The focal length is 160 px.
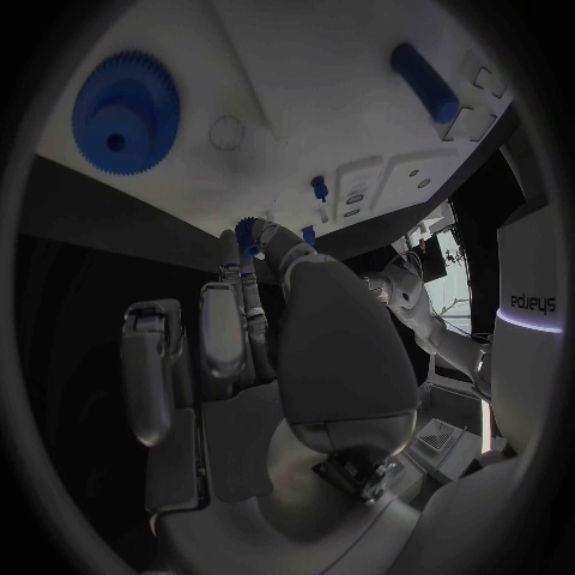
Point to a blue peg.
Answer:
(422,82)

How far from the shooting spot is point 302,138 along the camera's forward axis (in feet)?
0.339

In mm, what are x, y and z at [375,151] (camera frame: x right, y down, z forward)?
(93, -110, 125)

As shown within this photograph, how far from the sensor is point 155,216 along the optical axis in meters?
0.125

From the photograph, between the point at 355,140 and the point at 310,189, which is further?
the point at 310,189

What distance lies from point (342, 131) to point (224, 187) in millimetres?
108

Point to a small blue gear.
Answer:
[248,231]

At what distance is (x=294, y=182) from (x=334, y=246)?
0.302 m

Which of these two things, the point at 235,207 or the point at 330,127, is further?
the point at 235,207

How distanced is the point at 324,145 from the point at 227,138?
7.9 centimetres

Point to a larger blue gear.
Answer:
(125, 114)

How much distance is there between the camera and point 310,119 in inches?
3.45

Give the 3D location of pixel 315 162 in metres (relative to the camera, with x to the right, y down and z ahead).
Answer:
(0.030, -0.093, 0.131)

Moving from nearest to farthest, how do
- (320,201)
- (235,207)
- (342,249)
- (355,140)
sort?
(355,140) < (235,207) < (320,201) < (342,249)

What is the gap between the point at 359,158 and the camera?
13.3 centimetres

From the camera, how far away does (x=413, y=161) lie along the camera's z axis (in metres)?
0.128

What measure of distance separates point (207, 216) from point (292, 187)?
9.6cm

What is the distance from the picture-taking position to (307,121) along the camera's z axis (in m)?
0.090

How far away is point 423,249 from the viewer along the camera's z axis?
125.8 centimetres

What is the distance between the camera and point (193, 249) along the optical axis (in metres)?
0.220
